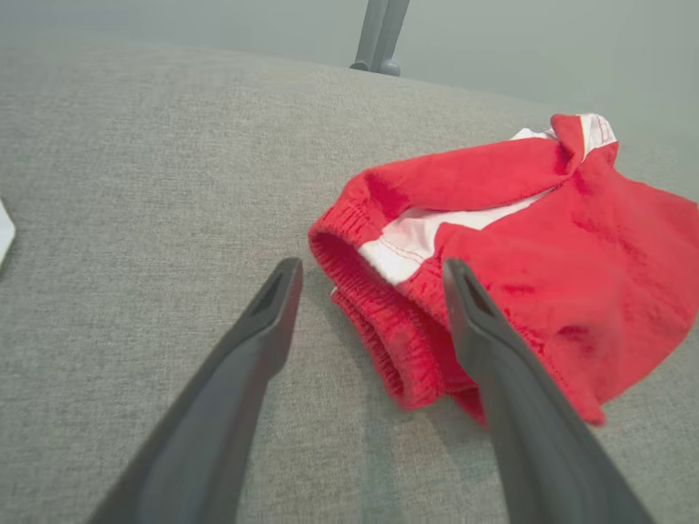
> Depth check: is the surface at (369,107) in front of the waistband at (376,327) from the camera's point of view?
no
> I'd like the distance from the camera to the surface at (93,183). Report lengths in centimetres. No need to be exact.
about 18 centimetres
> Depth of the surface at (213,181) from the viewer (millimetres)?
about 196 millimetres
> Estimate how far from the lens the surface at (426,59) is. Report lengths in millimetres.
about 643 millimetres
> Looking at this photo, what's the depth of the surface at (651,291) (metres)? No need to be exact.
about 0.20 metres
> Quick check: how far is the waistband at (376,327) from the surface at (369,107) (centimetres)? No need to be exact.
about 20 centimetres
